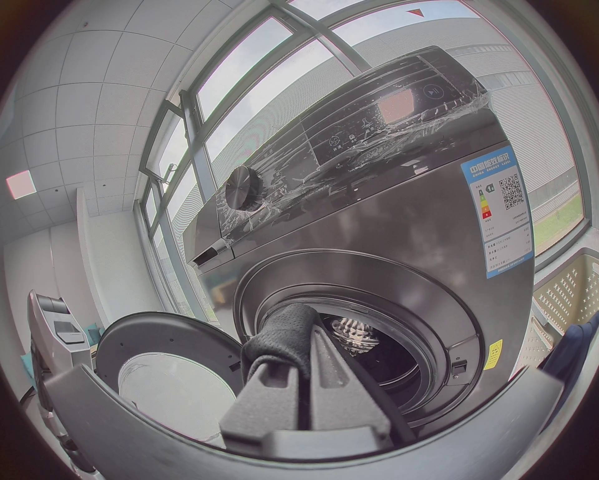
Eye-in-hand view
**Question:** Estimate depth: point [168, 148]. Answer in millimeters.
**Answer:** 1773

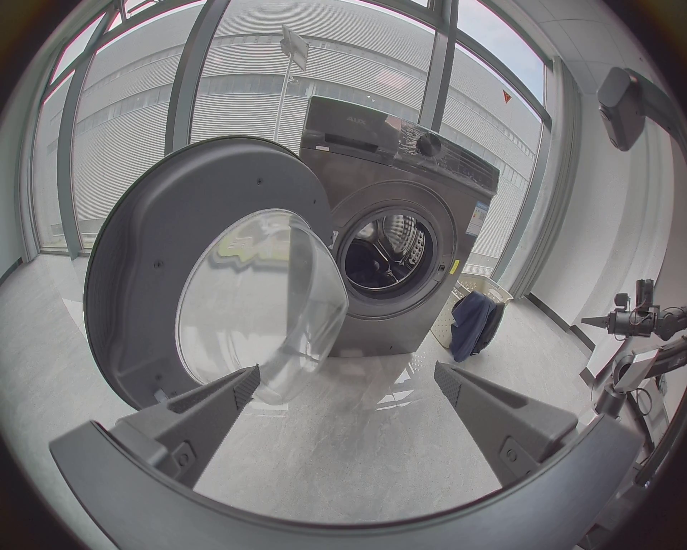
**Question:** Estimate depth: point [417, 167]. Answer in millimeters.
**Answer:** 400

